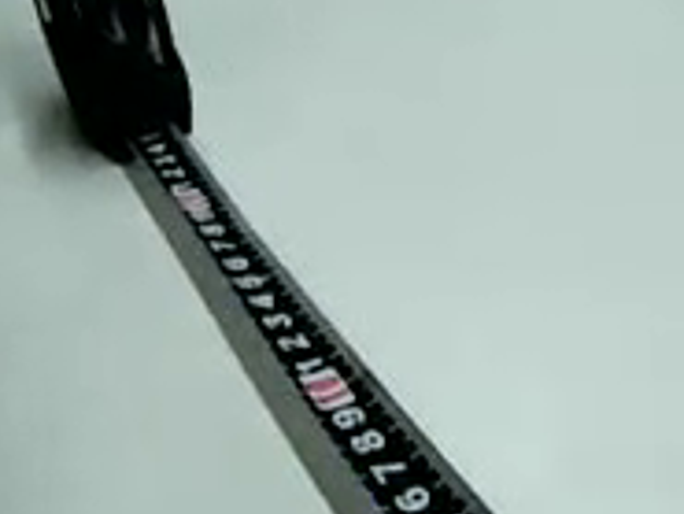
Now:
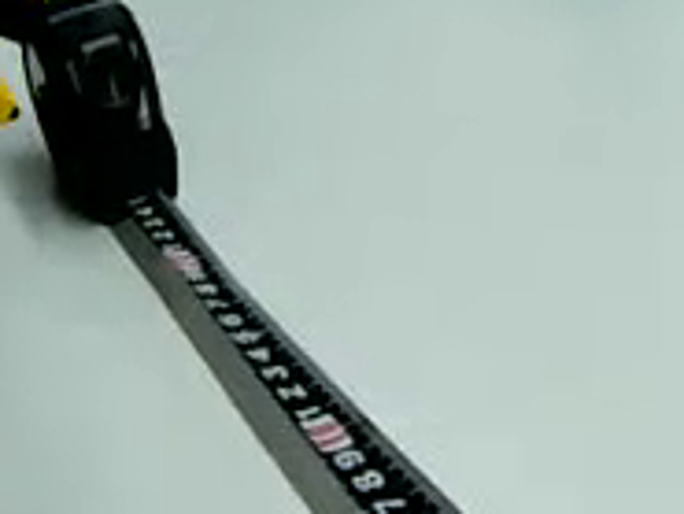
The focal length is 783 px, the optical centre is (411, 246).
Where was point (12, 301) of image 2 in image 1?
[22, 244]
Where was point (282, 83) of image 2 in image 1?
[311, 9]
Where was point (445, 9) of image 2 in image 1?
out of view
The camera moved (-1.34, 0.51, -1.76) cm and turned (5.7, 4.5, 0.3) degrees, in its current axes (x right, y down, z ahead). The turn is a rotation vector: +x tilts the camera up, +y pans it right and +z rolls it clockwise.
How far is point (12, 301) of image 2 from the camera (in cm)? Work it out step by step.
In image 1: (22, 244)
Lens distortion: too large to triangulate
Depth by eye: about 26.9 cm
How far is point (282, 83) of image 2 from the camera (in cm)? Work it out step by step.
In image 1: (311, 9)
Lens distortion: too large to triangulate
Depth by eye: about 40.2 cm
